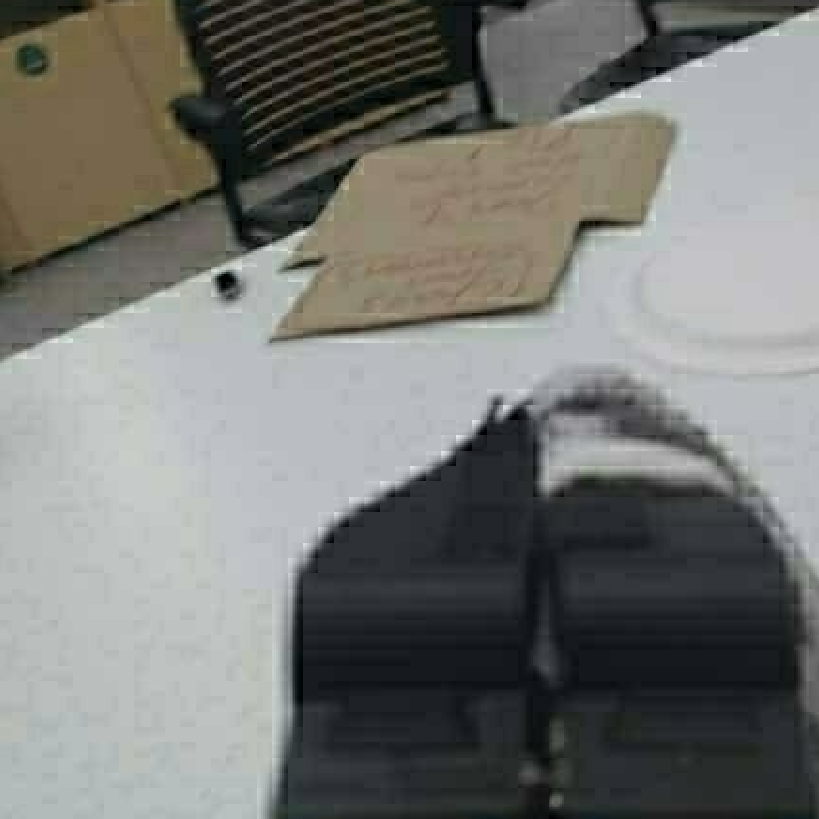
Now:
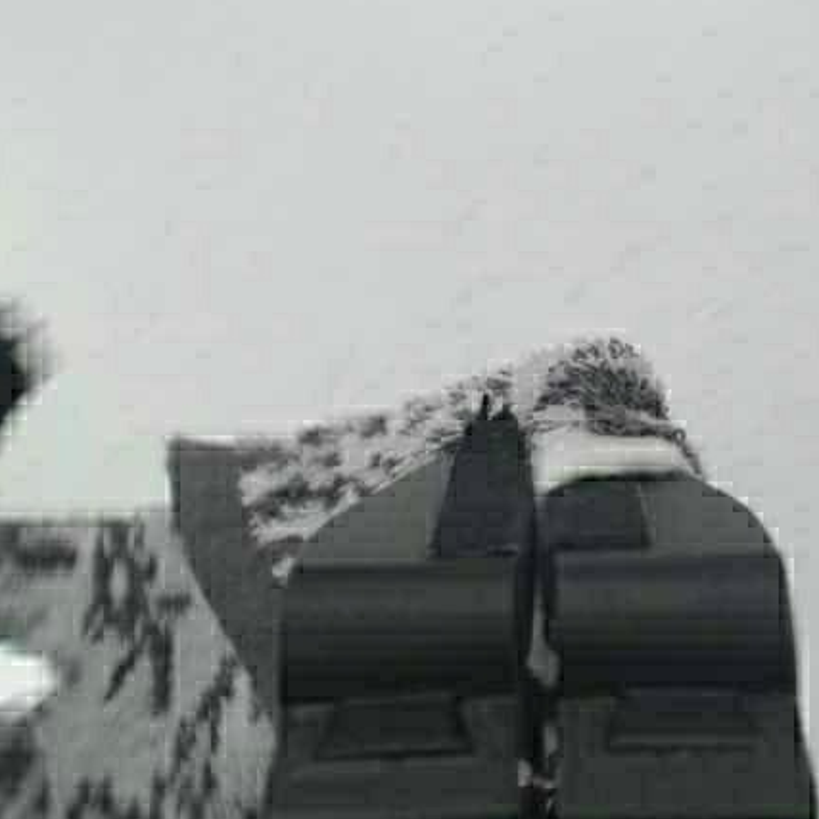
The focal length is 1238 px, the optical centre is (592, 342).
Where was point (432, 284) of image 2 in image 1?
out of view
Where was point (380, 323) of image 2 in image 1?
out of view
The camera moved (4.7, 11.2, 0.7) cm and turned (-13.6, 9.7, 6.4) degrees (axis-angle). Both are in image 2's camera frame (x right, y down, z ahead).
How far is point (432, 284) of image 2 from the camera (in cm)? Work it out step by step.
Match in image 1: out of view, so can't triangulate
Depth by eye ≈ 39.0 cm
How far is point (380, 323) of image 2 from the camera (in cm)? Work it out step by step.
Match in image 1: out of view, so can't triangulate
Depth by eye ≈ 38.8 cm
